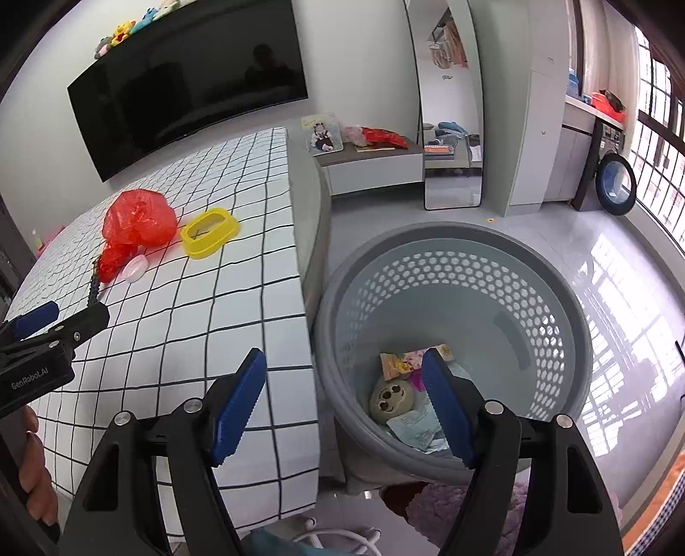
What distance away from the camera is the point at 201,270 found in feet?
0.78

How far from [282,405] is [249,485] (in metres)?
0.06

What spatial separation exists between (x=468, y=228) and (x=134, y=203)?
400 mm

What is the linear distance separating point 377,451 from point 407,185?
175.7cm

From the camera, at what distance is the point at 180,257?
259 millimetres

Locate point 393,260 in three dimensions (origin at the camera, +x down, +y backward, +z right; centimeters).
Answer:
(-3.5, -29.4, 5.6)

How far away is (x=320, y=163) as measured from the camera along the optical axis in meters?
1.25

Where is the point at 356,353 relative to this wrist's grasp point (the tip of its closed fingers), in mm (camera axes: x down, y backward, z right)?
(37, -182, 14)

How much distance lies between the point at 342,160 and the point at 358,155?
99 millimetres

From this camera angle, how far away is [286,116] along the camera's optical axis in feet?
3.92

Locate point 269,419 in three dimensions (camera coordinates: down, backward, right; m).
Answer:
(0.081, -0.148, -0.047)

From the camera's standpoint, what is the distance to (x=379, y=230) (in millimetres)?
1415

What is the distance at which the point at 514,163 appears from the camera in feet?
3.80

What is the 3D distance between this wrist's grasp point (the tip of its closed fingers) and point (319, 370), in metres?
0.06

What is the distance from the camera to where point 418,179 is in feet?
4.51

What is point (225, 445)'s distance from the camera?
2.48 inches

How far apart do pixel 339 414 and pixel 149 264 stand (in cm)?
28.8

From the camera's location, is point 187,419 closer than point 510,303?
Yes

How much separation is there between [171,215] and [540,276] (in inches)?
17.30

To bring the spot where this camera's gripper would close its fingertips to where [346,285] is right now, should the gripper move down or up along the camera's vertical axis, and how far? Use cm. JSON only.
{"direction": "up", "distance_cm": 4.3}

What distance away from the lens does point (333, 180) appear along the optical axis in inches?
51.97

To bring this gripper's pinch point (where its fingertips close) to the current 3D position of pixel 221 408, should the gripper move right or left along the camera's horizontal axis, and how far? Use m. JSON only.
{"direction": "left", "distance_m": 0.040}

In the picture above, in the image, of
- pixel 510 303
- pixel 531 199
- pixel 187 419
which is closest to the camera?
pixel 187 419

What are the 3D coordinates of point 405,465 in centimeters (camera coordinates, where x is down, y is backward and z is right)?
(10.9, -13.6, 3.8)

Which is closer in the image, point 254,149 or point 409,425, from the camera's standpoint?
point 409,425

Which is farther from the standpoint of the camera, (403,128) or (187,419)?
(403,128)

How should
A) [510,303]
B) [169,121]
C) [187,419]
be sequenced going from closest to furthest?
1. [187,419]
2. [510,303]
3. [169,121]
